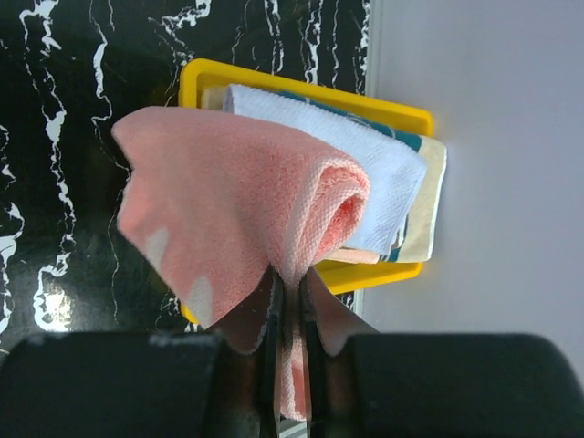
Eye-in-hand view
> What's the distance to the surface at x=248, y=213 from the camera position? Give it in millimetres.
Maybe 141 millimetres.
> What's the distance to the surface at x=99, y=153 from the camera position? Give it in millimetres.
Maybe 332 millimetres.
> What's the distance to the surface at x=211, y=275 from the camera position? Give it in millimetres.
Maybe 159 millimetres.
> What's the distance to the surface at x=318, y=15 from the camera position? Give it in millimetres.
Maybe 459 millimetres.
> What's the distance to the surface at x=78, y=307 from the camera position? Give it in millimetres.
Maybe 337 millimetres.
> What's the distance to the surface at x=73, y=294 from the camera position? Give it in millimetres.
Maybe 333 millimetres.
